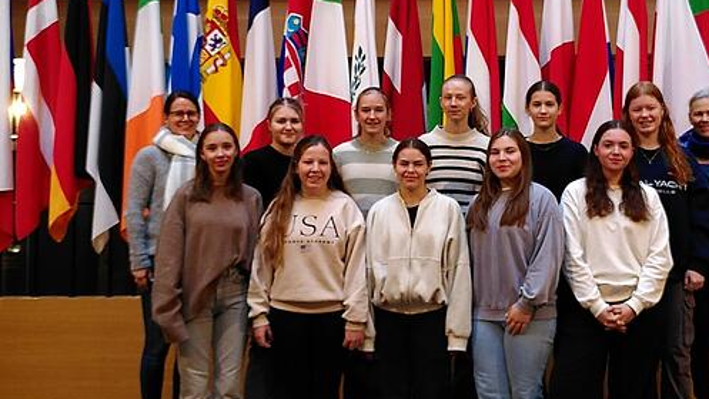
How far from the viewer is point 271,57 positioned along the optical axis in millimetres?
4510

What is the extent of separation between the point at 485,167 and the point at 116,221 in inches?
78.1

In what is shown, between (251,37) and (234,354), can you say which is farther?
(251,37)

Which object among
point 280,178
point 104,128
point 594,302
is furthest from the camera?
point 104,128

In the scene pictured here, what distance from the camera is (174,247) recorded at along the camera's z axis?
3239mm

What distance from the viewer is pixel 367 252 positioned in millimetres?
3211

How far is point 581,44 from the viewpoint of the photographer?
14.0 feet

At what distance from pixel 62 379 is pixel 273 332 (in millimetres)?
1737

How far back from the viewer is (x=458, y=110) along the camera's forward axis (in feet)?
11.0

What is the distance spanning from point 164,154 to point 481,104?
165 centimetres

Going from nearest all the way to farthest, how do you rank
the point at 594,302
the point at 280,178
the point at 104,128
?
the point at 594,302
the point at 280,178
the point at 104,128

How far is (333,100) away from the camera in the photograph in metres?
4.35

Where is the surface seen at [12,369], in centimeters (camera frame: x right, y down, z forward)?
(-178, 89, 442)

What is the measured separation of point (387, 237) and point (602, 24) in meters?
1.95

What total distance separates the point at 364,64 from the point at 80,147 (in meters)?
1.52

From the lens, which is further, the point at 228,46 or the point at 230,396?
the point at 228,46

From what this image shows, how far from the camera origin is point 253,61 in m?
4.45

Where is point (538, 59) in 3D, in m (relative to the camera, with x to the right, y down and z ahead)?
(1.00, -0.77, 4.44)

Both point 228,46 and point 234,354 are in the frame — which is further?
point 228,46

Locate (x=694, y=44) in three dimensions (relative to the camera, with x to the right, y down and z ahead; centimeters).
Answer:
(176, -80, 417)

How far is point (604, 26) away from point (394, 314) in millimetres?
2101

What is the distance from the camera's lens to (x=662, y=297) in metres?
3.03

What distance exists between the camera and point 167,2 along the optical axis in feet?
16.9
